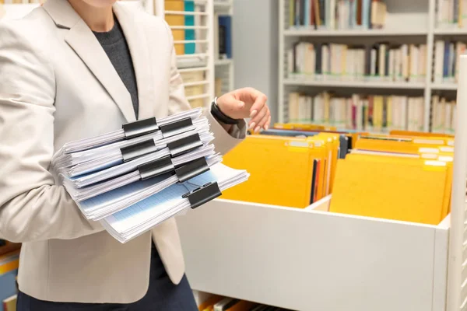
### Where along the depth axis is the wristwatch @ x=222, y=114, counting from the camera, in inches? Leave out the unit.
74.1

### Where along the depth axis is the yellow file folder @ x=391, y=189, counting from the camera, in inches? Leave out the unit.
87.7

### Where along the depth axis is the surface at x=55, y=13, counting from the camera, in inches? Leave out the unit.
67.5

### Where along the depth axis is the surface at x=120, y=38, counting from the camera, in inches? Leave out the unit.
71.1

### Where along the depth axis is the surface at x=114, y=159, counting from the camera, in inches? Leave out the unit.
62.1

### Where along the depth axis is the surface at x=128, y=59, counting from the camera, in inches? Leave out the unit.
70.6

